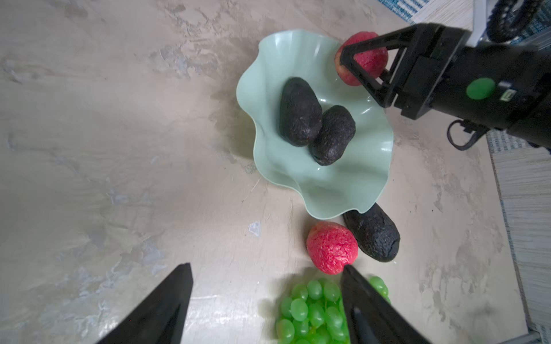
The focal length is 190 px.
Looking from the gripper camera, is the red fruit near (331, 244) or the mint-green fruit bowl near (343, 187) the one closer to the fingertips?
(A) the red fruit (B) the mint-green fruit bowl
A
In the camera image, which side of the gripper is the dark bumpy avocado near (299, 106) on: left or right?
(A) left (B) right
B
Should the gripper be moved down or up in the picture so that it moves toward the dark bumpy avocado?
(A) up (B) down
A
